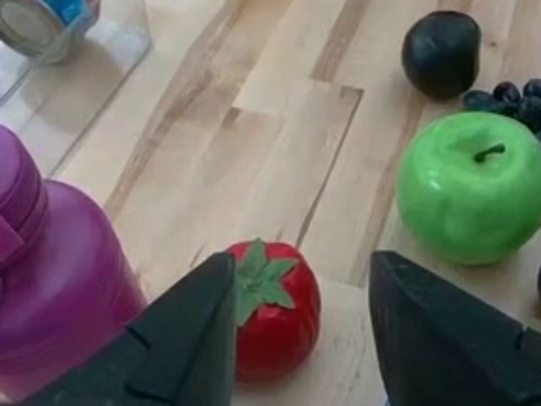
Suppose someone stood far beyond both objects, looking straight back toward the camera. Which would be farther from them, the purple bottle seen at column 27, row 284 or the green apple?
the purple bottle

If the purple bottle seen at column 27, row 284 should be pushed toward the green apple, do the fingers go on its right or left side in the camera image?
left

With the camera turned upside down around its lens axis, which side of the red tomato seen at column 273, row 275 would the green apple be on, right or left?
left

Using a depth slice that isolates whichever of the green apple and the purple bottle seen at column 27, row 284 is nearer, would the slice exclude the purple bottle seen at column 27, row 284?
no

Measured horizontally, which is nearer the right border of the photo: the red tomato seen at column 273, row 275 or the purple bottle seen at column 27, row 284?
the red tomato

